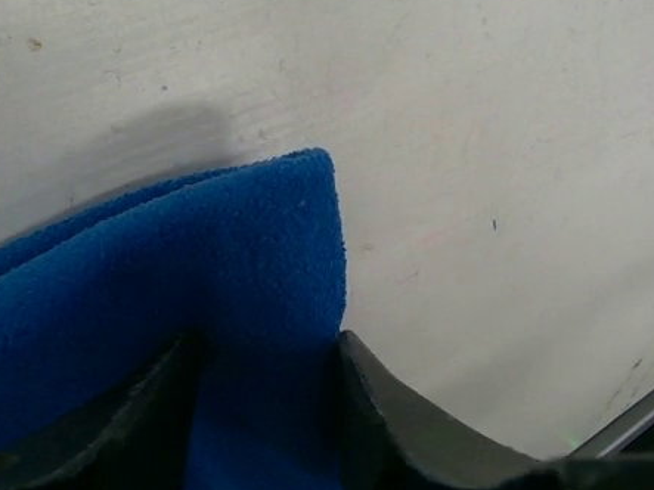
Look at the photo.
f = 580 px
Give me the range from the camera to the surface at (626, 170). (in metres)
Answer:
0.267
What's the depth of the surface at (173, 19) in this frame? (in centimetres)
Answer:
14.2
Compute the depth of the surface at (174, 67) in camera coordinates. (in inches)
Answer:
5.7
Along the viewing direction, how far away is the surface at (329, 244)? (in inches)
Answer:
5.4
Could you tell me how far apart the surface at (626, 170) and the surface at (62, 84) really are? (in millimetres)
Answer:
239
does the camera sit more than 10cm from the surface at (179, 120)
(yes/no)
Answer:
Yes
